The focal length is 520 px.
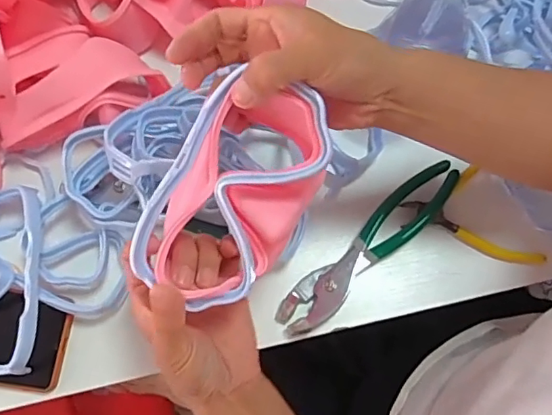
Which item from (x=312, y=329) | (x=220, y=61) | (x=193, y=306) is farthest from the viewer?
(x=312, y=329)

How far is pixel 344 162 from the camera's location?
1.520 ft

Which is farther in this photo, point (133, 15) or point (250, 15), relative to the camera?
point (133, 15)

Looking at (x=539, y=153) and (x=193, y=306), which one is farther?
(x=539, y=153)

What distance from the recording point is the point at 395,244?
456 millimetres

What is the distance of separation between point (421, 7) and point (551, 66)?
0.432 feet

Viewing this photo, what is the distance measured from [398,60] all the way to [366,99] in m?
0.028

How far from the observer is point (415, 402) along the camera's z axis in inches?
19.61

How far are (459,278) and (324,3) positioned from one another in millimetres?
308

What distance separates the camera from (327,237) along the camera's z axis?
1.562 feet

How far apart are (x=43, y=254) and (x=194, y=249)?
177 millimetres

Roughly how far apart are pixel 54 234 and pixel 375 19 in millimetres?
382

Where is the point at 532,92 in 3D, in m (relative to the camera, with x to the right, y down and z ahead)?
(0.169, -0.076, 0.348)

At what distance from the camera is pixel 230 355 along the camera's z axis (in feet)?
1.122

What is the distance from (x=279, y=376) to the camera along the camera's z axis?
0.625 m

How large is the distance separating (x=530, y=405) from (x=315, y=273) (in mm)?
199

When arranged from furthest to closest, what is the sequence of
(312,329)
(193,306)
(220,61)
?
(312,329)
(220,61)
(193,306)

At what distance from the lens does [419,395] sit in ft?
1.640

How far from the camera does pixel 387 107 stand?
31.8cm

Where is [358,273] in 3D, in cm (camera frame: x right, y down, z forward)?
(7.1, 5.8, 45.4)

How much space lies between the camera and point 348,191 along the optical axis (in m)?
0.487

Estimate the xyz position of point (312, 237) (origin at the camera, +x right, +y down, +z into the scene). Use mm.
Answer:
(33, 28, 475)

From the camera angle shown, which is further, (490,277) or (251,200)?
(490,277)
